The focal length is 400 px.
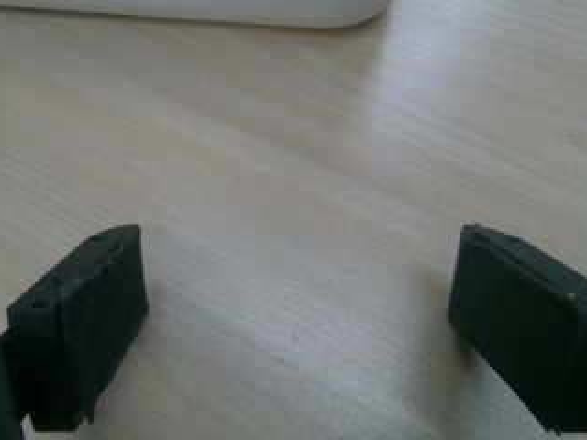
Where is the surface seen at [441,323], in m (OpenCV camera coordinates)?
(0.040, 0.028, 0.111)

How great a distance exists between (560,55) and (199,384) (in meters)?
0.185

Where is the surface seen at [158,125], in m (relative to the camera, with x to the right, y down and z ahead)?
(-0.048, -0.033, 0.136)

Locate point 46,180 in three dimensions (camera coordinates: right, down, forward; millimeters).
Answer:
(-80, -13, 122)

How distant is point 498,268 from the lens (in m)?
0.076

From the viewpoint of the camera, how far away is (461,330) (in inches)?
3.91

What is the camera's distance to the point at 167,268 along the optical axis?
112 mm

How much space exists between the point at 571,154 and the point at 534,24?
71 mm

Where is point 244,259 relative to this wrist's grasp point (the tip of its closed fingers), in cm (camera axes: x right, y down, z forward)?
(-1.4, 0.3, 0.3)

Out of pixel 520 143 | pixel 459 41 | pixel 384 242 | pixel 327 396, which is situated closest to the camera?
pixel 327 396

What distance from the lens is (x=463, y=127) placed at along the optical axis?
147 mm

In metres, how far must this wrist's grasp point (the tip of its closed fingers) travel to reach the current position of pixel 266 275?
0.010

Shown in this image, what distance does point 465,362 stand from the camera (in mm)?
107

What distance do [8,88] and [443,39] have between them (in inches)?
6.79

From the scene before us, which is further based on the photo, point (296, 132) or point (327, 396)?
point (296, 132)

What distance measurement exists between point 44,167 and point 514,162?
15.7 cm

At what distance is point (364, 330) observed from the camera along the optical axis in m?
0.108

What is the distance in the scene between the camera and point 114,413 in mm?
91

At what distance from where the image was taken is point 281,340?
0.105 m

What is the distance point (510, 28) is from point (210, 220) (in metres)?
0.155

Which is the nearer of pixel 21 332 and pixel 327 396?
pixel 21 332

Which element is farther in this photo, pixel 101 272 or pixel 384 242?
pixel 384 242

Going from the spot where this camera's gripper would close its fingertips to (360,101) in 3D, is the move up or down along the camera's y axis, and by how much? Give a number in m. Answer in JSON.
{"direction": "up", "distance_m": 0.052}

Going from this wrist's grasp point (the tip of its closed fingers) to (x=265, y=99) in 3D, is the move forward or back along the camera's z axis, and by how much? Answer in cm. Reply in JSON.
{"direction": "forward", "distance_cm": 3.4}

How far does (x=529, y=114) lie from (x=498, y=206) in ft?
0.150

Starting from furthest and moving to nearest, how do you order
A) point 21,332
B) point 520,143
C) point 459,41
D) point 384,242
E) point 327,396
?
point 459,41 → point 520,143 → point 384,242 → point 327,396 → point 21,332

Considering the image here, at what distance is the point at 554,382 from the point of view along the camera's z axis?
0.211ft
